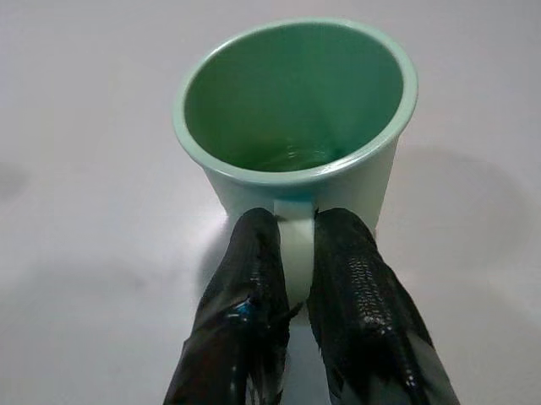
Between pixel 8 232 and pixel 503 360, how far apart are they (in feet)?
0.851

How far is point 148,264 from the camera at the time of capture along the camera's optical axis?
181 mm

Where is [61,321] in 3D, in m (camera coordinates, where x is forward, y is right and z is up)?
(0.168, -0.104, -0.061)

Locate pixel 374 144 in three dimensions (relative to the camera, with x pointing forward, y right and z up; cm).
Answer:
(9.4, 2.9, 1.5)

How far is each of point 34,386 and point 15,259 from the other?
0.070m

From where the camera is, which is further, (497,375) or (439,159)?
(439,159)

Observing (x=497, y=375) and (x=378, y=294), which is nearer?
(x=378, y=294)

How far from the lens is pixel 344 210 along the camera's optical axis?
0.308ft

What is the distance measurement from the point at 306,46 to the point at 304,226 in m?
0.081

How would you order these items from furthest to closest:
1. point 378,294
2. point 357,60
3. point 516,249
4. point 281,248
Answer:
point 516,249
point 357,60
point 281,248
point 378,294

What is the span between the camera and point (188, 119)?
0.401 ft

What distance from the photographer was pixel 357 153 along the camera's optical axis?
93 mm

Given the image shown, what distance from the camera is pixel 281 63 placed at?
142mm

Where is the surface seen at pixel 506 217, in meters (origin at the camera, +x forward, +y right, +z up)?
(0.178, 0.123, -0.010)

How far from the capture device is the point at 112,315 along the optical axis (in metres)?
0.168

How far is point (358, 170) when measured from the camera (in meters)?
0.095

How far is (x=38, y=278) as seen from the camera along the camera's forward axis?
18.2 cm

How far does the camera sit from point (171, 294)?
0.173 meters

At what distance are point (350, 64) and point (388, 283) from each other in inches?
3.85

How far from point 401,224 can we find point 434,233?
1.7 centimetres

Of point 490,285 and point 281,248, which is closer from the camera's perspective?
point 281,248

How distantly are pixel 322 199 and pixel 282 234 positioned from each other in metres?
0.018

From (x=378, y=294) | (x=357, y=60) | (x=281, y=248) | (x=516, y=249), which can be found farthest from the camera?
(x=516, y=249)
